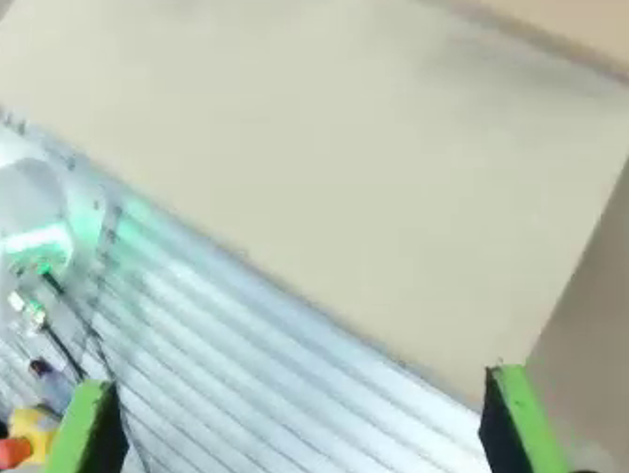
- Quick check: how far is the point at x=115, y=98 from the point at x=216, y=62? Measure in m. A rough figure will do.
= 0.06
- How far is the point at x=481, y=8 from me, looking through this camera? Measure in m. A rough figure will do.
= 0.24
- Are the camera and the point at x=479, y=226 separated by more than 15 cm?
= yes
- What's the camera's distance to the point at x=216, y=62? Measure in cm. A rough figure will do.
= 31
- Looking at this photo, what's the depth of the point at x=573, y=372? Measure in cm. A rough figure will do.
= 36
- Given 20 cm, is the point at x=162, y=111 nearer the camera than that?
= no
